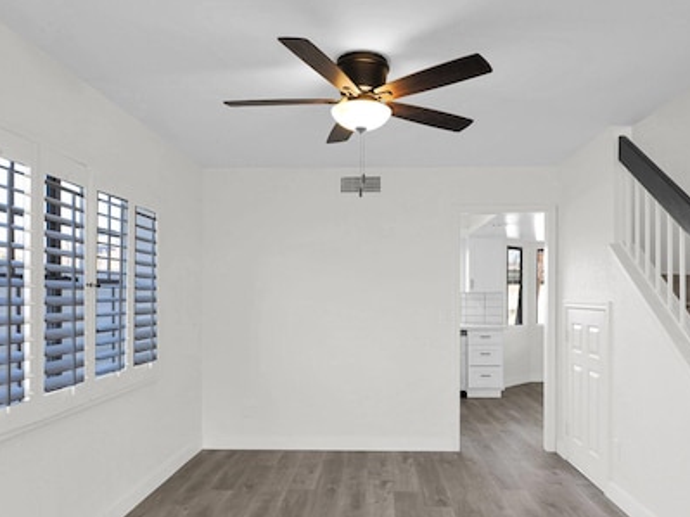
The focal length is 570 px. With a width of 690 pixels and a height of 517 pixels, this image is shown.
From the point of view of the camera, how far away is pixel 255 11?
2298 millimetres

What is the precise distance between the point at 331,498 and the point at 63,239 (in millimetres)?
2300

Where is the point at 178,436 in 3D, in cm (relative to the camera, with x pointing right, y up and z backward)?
(-130, -140, -440)

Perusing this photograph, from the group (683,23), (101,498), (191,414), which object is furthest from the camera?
(191,414)

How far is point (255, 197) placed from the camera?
16.6ft

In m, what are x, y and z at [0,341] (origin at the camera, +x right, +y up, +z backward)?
(-1.37, -0.34, -2.27)

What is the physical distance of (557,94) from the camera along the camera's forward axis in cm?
322

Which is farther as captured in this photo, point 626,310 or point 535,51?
point 626,310

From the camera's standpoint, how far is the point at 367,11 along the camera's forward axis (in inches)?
90.1

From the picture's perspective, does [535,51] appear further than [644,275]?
No

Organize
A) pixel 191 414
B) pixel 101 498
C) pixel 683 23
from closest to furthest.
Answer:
pixel 683 23
pixel 101 498
pixel 191 414

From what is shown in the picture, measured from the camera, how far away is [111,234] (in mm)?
3329

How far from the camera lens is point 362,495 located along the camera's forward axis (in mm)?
3748

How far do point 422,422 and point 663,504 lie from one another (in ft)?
7.07

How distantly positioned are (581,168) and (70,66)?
3533mm

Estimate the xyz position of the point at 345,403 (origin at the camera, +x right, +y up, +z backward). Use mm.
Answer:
(2, -1279, -4910)

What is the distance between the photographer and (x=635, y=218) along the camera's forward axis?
3616 millimetres

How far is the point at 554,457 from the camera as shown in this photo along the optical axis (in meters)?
4.60

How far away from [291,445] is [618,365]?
2741 mm

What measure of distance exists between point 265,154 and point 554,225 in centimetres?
251

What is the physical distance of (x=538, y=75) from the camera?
2944 mm

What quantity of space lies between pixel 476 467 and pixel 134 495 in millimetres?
2507
